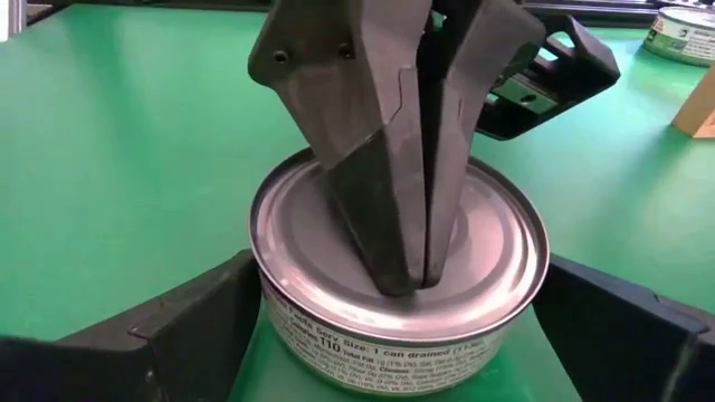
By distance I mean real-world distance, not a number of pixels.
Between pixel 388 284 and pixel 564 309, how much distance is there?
0.044 metres

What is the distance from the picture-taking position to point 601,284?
0.079m

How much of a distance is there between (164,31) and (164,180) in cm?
24.7

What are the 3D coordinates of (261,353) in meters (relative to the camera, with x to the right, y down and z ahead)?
(-0.032, 0.049, 0.117)

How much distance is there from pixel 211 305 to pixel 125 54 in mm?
316

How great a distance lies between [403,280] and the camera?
83 millimetres

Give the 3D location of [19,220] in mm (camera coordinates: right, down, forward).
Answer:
(-147, 8, 155)

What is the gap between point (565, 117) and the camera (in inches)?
10.67

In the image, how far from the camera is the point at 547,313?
95 mm

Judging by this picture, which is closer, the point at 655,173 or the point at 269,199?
the point at 269,199

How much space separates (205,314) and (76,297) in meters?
0.089

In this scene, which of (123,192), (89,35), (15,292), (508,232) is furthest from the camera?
(89,35)

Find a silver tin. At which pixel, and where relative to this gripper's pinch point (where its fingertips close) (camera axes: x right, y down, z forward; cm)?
(385, 312), offset (-0.5, 0.6, -2.6)

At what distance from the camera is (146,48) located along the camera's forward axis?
0.314m

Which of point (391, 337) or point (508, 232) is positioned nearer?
point (391, 337)

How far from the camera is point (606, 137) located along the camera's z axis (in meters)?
0.253

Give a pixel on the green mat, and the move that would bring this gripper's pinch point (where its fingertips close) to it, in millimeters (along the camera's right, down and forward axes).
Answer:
(123, 145), offset (-145, -51, 94)

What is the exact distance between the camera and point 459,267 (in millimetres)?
93

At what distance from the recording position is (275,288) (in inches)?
3.38
